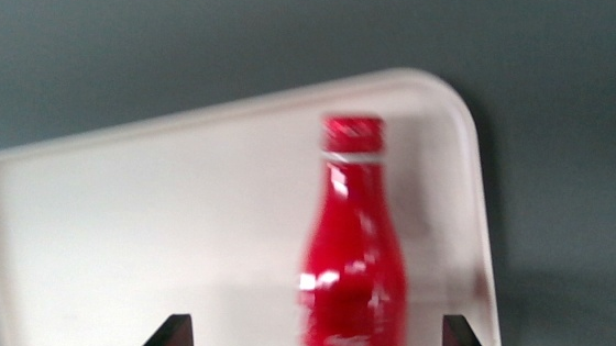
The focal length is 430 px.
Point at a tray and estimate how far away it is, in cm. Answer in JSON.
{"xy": [149, 222], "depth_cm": 29.1}
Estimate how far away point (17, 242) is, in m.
0.340
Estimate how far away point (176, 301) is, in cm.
28.8
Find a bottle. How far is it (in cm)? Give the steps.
Pixel: (353, 288)
Edge pixels: (299, 277), (405, 277)
Size in the image = 405 - 299 = 106 px
Actual size ≈ 5.3 cm
Distance = focal length × actual size / size in the image = 430 × 5.3 / 106 = 21.5 cm
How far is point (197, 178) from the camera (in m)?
0.275
